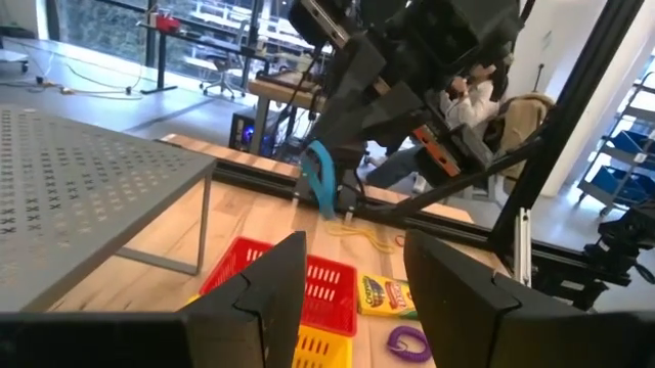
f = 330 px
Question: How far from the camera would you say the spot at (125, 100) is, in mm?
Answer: The spot at (125, 100) sits about 3539 millimeters away.

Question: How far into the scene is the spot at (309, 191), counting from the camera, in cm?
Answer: Approximately 65.1 centimeters.

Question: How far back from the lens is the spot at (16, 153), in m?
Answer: Estimated at 0.266 meters.

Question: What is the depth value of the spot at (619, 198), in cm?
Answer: I'd estimate 355.2 centimeters.

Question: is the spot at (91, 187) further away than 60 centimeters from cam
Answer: no

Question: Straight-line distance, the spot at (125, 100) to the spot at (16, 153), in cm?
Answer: Looks like 391.5 centimeters.

